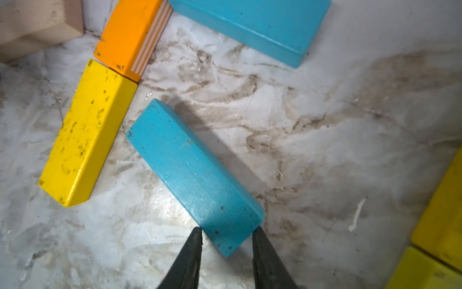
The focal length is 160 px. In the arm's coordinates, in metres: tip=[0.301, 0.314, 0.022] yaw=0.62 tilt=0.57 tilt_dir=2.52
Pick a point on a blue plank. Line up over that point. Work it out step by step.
Blue plank: at (228, 214)
Where the gripper would land: (228, 236)
Gap right in the picture ~ 0.002 m
Gap up in the picture ~ 0.015 m
Picture right, in the arm's axes = (cos(yaw), sin(yaw)) = (cos(0.62), sin(0.62)) = (0.814, 0.581)
Picture up, in the arm's axes = (-sin(yaw), cos(yaw)) = (-0.581, 0.814)
Move = gap right * picture right + gap up * picture up = 0.002 * (0.814, 0.581) + 0.015 * (-0.581, 0.814) = (-0.007, 0.013) m
Target = tip + move = (0.301, 0.314) + (-0.007, 0.013) = (0.294, 0.327) m
Distance to move = sqrt((-0.007)**2 + 0.013**2) = 0.015 m
Already lined up (within 0.02 m)? 0.015 < 0.02, so yes
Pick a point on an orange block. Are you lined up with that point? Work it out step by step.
Orange block: at (130, 36)
Where the gripper would land: (228, 236)
Gap right in the picture ~ -0.059 m
Gap up in the picture ~ 0.112 m
Picture right, in the arm's axes = (cos(yaw), sin(yaw)) = (cos(0.62), sin(0.62)) = (0.814, 0.581)
Picture up, in the arm's axes = (-sin(yaw), cos(yaw)) = (-0.581, 0.814)
Move = gap right * picture right + gap up * picture up = -0.059 * (0.814, 0.581) + 0.112 * (-0.581, 0.814) = (-0.113, 0.057) m
Target = tip + move = (0.301, 0.314) + (-0.113, 0.057) = (0.188, 0.371) m
Distance to move = sqrt((-0.113)**2 + 0.057**2) = 0.127 m
Lined up (within 0.02 m)? 0.127 >= 0.02, so no
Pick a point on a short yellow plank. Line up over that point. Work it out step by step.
Short yellow plank: at (105, 92)
Where the gripper would land: (228, 236)
Gap right in the picture ~ -0.077 m
Gap up in the picture ~ 0.081 m
Picture right, in the arm's axes = (cos(yaw), sin(yaw)) = (cos(0.62), sin(0.62)) = (0.814, 0.581)
Picture up, in the arm's axes = (-sin(yaw), cos(yaw)) = (-0.581, 0.814)
Move = gap right * picture right + gap up * picture up = -0.077 * (0.814, 0.581) + 0.081 * (-0.581, 0.814) = (-0.110, 0.021) m
Target = tip + move = (0.301, 0.314) + (-0.110, 0.021) = (0.191, 0.335) m
Distance to move = sqrt((-0.110)**2 + 0.021**2) = 0.112 m
Already lined up (within 0.02 m)? 0.112 >= 0.02, so no
